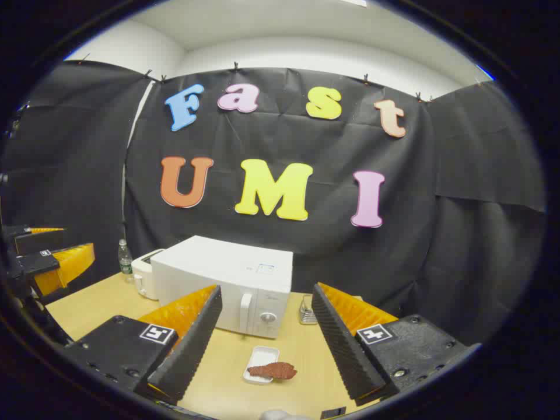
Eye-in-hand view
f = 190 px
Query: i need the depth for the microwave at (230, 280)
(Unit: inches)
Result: Its depth is about 16.1 in.
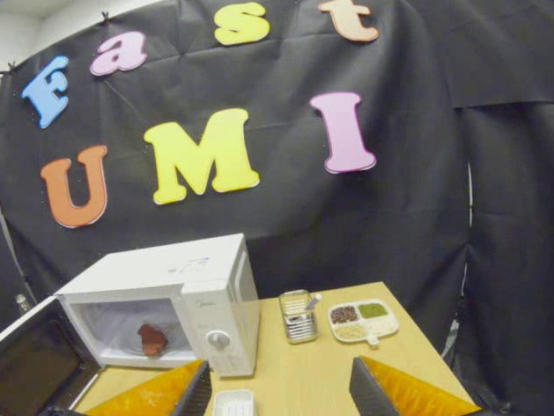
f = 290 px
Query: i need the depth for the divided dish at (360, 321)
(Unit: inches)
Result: Its depth is about 24.1 in.
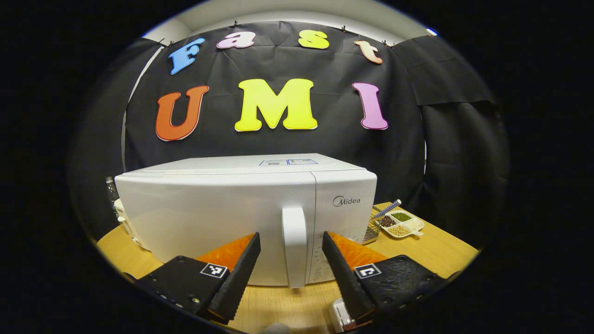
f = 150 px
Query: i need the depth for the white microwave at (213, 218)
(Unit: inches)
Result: Its depth is about 5.0 in.
